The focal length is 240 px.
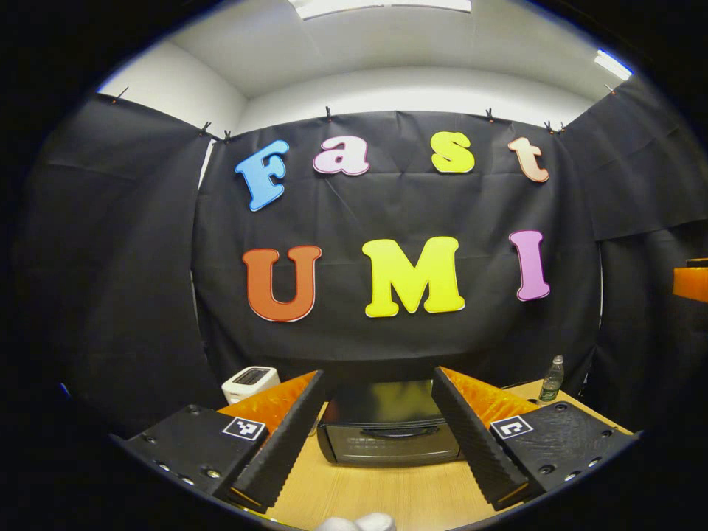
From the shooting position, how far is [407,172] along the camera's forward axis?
80.9 cm

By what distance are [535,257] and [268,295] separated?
0.97m

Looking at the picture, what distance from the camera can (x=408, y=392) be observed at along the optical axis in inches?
16.90

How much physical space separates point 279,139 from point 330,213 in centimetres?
50.9

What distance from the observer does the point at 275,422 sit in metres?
0.08

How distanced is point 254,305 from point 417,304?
566 millimetres

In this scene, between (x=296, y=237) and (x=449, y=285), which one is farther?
(x=296, y=237)

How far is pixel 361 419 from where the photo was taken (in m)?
0.34

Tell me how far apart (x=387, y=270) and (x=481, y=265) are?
0.33m

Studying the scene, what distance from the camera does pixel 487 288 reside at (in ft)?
2.24

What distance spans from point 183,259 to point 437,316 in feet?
3.21

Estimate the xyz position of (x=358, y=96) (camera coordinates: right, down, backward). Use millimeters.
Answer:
(-11, -966, -897)

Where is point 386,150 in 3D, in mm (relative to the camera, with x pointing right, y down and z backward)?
(114, -519, -828)

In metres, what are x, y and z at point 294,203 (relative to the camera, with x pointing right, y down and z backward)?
(-0.228, -0.265, -0.841)

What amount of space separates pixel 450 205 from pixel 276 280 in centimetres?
68.9

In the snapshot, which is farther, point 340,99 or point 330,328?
point 340,99

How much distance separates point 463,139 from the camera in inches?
31.25

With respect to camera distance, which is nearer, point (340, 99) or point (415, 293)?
point (415, 293)

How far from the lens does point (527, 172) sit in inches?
27.62

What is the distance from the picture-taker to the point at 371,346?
0.70 meters

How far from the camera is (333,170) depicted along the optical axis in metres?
0.84
